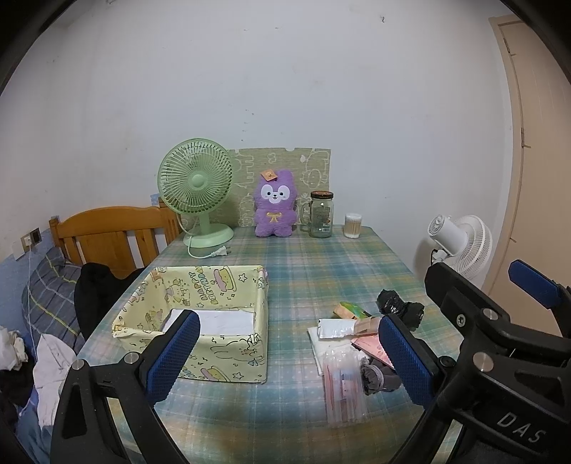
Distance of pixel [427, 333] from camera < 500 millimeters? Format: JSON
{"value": true}
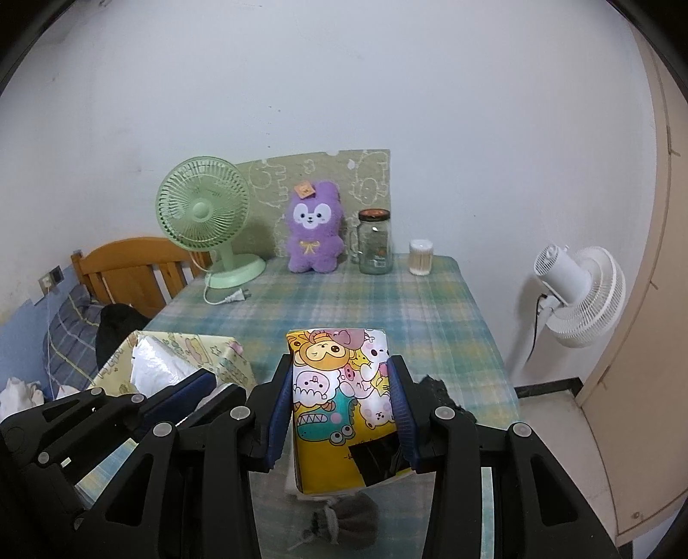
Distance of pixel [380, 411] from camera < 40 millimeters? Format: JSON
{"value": false}
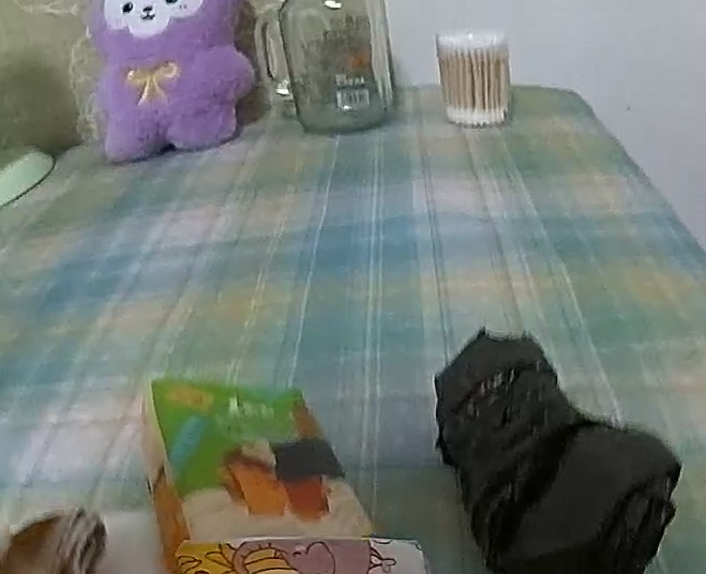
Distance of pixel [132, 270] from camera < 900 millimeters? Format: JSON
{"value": true}
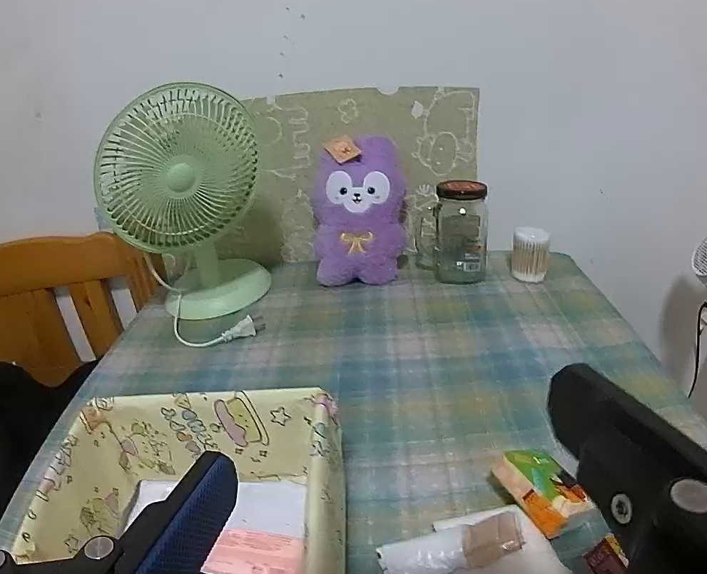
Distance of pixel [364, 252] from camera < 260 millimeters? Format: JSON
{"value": false}
